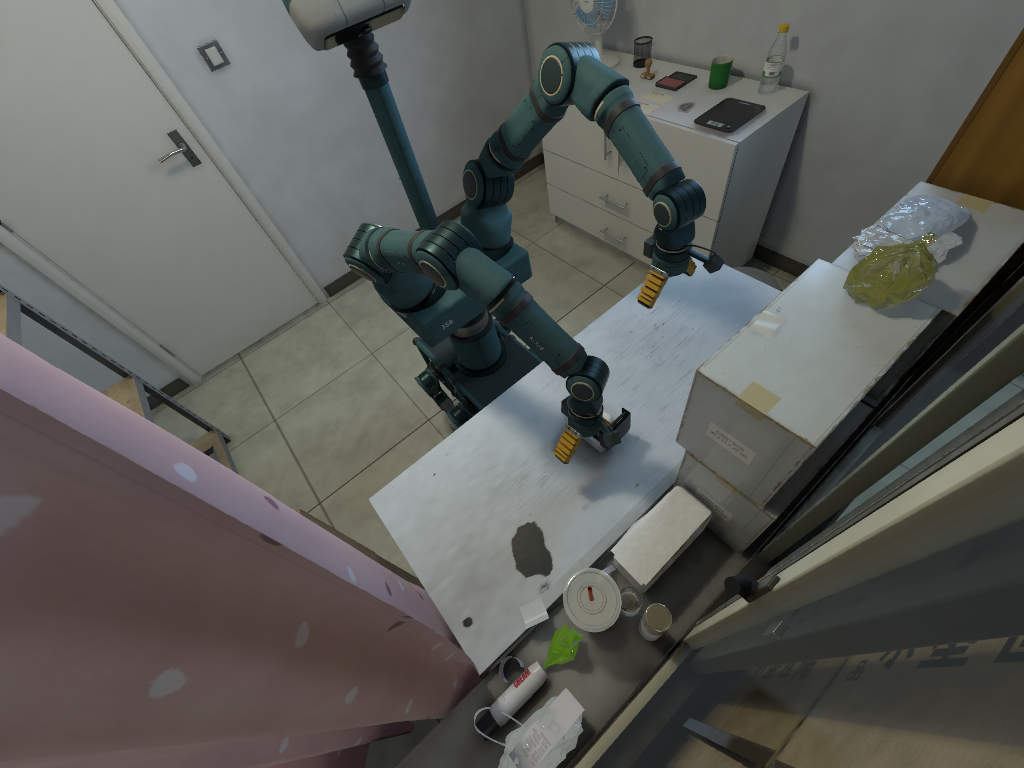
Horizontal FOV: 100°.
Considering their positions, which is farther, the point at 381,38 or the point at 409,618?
the point at 381,38

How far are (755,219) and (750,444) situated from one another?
184.9 cm

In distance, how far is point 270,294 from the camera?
2.506 m

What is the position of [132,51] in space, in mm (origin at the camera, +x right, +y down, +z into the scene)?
(-1450, -1270, 1647)

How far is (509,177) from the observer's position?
1.107m

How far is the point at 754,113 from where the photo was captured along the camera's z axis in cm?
161.0

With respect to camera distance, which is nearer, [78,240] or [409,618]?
[409,618]

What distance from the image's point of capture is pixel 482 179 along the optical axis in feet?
3.526

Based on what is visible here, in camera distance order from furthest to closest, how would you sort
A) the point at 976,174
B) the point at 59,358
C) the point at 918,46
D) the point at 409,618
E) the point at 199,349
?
the point at 199,349 > the point at 59,358 > the point at 918,46 > the point at 976,174 > the point at 409,618

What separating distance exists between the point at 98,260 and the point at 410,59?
178.3cm

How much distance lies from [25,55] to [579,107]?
2049 millimetres

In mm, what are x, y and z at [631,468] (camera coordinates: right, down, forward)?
(274, 194, 988)

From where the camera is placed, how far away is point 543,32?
2483mm

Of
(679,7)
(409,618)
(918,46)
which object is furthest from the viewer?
(679,7)

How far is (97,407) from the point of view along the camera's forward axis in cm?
26.9

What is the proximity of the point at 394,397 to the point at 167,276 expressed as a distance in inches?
49.72

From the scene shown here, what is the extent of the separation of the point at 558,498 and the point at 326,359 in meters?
1.898

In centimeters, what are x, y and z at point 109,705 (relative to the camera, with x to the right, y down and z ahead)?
(-21.0, 16.7, 22.5)

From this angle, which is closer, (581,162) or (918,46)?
(918,46)

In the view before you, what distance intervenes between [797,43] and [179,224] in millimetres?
2730

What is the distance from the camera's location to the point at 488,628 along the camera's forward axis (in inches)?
33.62

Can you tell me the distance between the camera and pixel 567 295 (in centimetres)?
238.8

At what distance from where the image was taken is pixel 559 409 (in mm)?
1110
